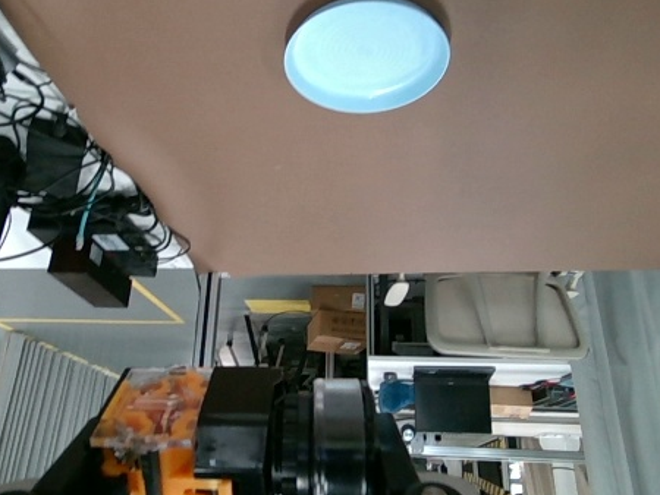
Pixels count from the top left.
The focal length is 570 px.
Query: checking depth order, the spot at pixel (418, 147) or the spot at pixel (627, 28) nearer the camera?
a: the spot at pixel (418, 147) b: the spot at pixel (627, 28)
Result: b
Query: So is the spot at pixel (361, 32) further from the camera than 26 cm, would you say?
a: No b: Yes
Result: b
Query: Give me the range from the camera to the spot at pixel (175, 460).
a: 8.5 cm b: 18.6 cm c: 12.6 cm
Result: c
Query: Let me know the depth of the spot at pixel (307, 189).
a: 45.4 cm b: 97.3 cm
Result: b
